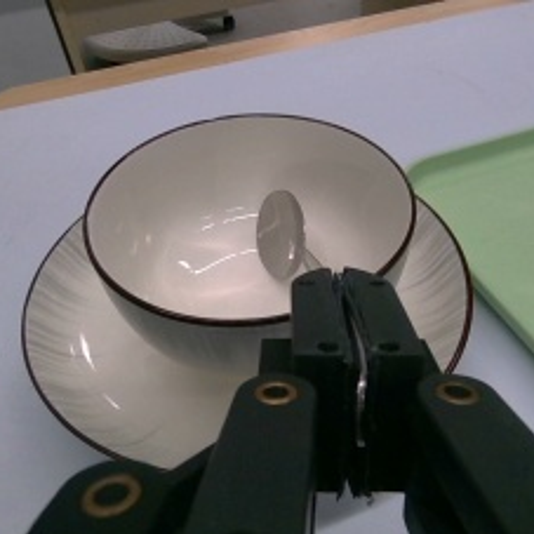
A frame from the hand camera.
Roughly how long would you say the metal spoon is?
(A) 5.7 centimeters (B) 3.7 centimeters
B
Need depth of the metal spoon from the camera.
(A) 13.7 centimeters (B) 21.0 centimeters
B
